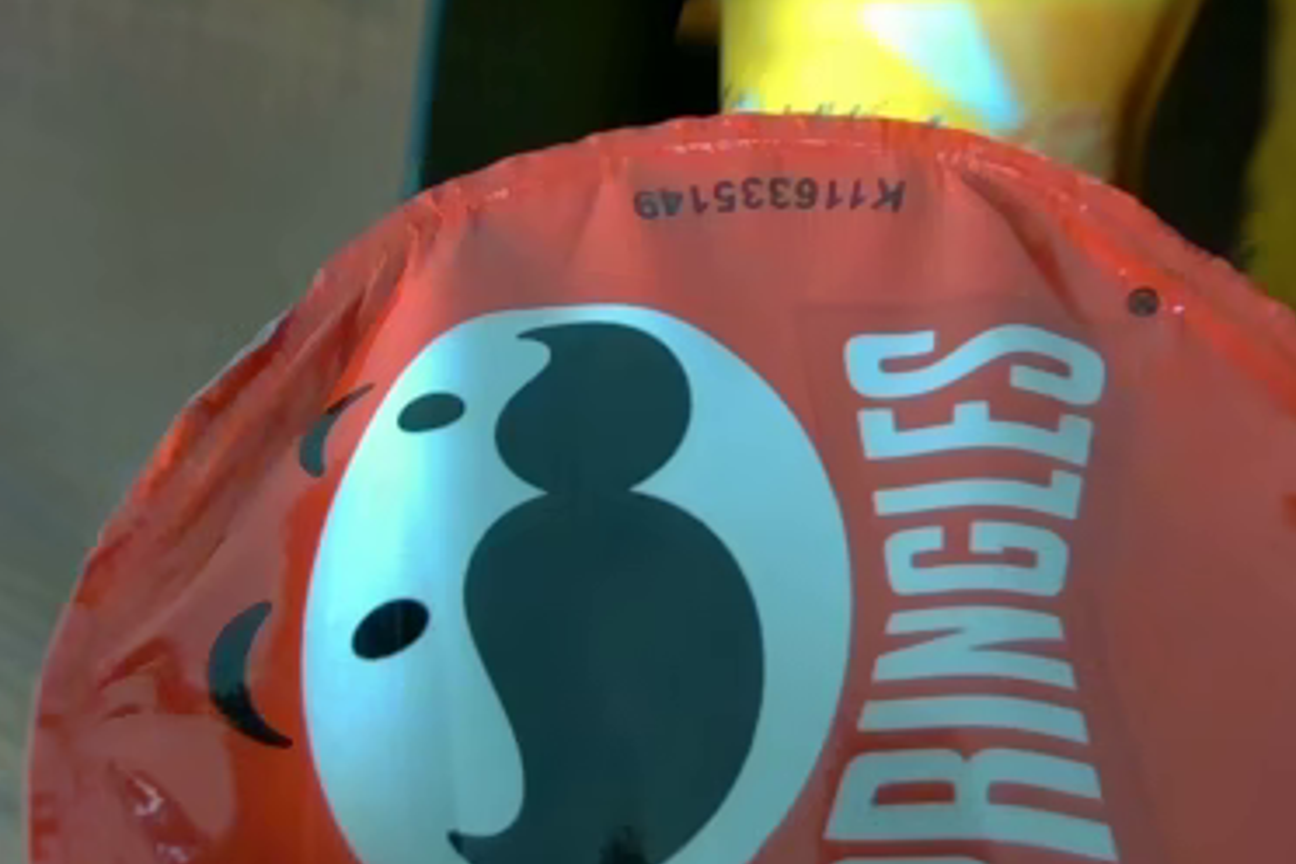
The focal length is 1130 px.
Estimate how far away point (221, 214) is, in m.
0.220
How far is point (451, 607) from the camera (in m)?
0.067
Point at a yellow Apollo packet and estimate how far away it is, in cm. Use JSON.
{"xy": [1019, 54], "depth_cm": 14.7}
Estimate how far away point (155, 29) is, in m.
0.218
